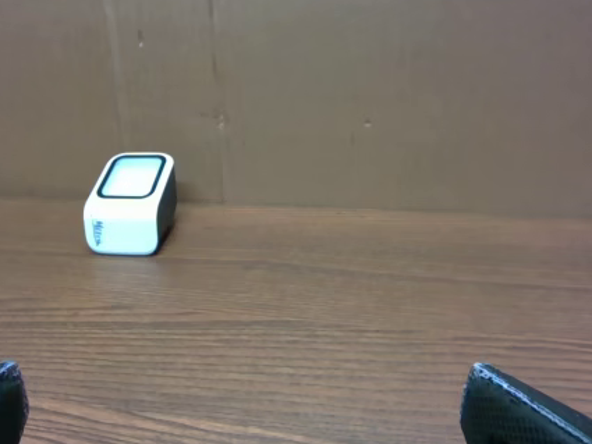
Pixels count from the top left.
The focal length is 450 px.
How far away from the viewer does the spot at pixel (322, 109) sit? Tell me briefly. Maybe 59.0 centimetres.
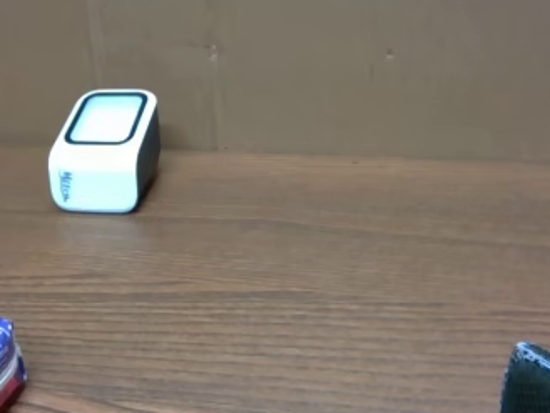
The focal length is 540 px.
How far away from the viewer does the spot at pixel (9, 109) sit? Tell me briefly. Maybe 67.8 centimetres.
